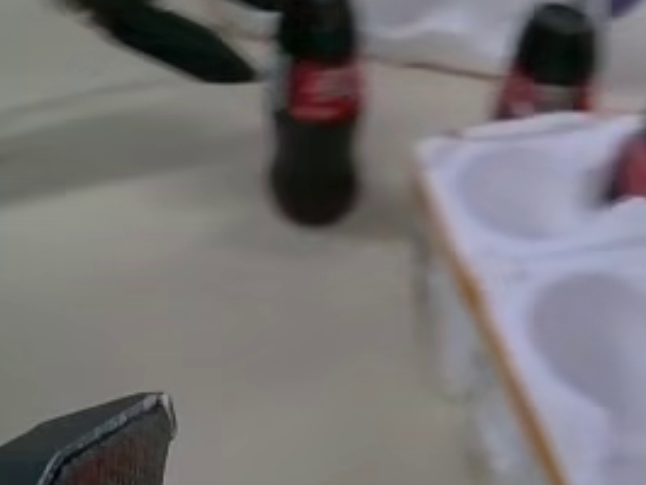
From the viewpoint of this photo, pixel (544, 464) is 34 centimetres away.
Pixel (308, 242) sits 55 centimetres from the camera.
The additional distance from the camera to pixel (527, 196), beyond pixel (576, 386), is 9 centimetres.
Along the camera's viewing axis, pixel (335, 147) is 52 centimetres out.
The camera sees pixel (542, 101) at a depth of 50 centimetres.
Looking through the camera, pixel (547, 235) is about 44 centimetres away.
